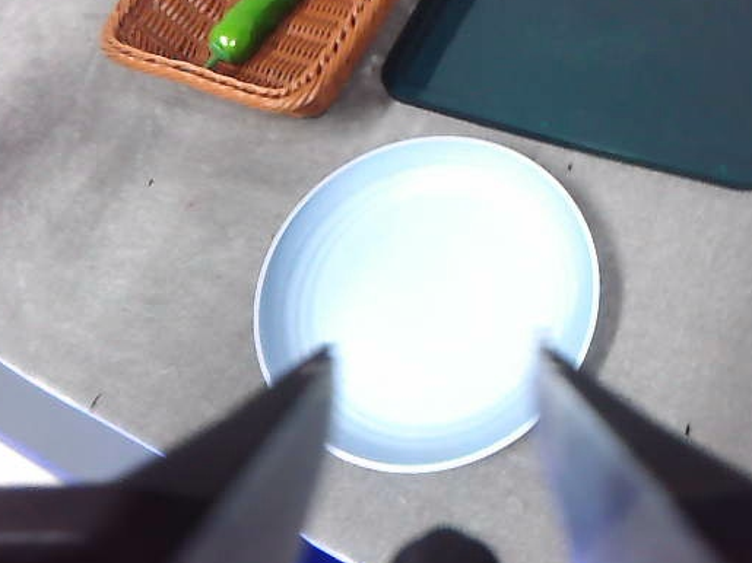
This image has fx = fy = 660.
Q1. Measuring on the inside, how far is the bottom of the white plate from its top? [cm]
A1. roughly 2.0 cm

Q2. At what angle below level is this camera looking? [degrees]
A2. roughly 62 deg

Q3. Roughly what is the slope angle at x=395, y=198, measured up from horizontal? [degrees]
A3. roughly 1 deg

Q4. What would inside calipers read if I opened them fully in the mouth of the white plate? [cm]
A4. roughly 18.9 cm

